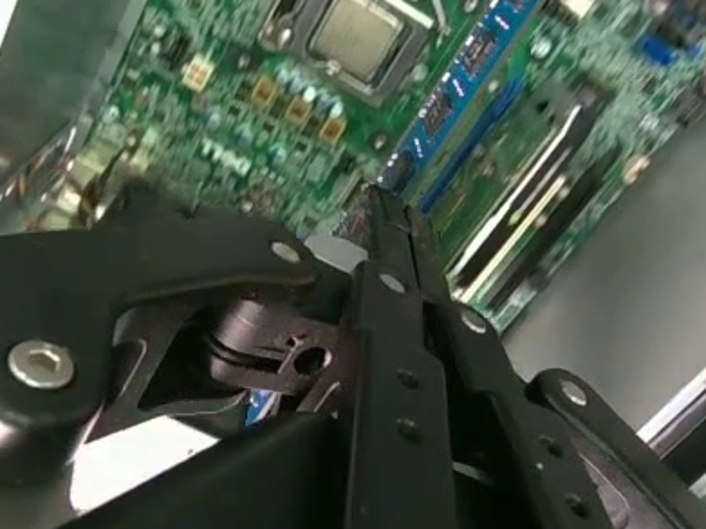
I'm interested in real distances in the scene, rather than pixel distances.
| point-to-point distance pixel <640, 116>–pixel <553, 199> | 2 inches |
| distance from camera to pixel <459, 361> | 5 inches |
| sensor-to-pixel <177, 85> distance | 13 inches |
